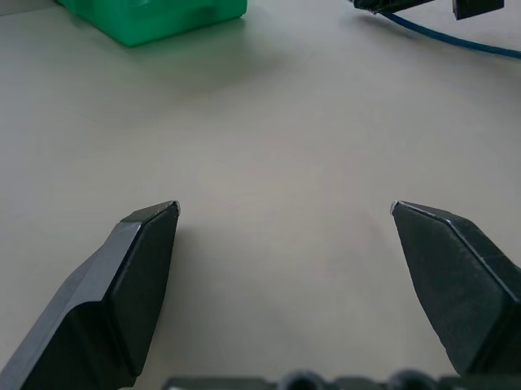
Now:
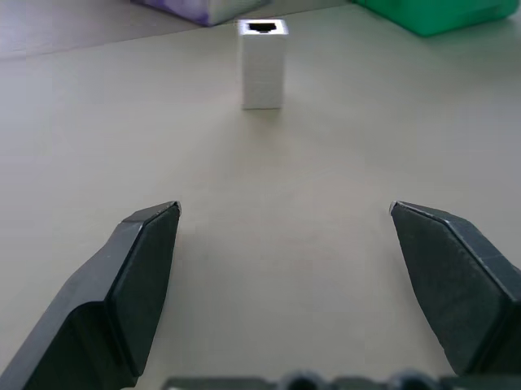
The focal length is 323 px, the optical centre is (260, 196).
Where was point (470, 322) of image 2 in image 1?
on the gripper
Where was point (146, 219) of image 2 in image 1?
on the gripper
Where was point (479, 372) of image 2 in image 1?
on the gripper
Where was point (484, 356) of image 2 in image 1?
on the gripper
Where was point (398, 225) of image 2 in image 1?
on the gripper
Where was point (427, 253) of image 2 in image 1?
on the gripper
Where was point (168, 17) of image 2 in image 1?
out of view
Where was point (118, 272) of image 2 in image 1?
on the gripper
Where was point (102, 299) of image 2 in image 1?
on the gripper
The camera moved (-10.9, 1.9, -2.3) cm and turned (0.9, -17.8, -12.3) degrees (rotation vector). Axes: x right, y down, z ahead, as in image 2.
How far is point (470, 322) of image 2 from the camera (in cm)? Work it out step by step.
Same point in image 1: it moves with the camera, so can't triangulate
Estimated depth ≈ 6.6 cm
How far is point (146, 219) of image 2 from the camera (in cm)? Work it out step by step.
Same point in image 1: it moves with the camera, so can't triangulate
Estimated depth ≈ 7.9 cm
